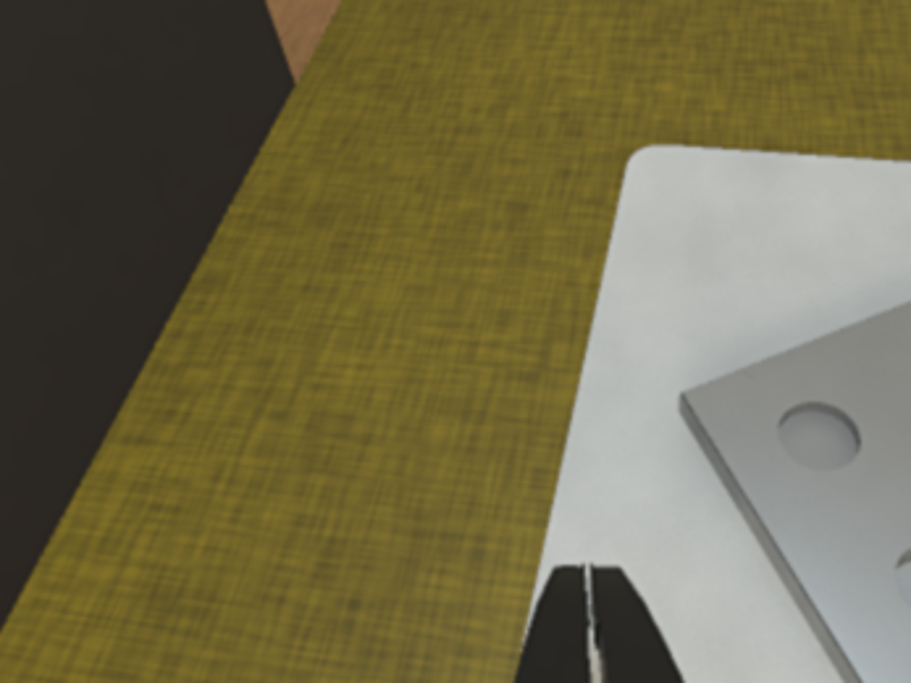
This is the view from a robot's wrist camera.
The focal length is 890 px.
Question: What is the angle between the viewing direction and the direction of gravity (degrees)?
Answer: 38 degrees

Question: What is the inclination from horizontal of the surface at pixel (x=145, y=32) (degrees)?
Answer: 90 degrees

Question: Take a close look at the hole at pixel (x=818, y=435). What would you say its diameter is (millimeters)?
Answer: 19 millimeters

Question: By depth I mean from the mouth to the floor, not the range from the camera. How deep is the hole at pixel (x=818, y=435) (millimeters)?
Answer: 4 millimeters

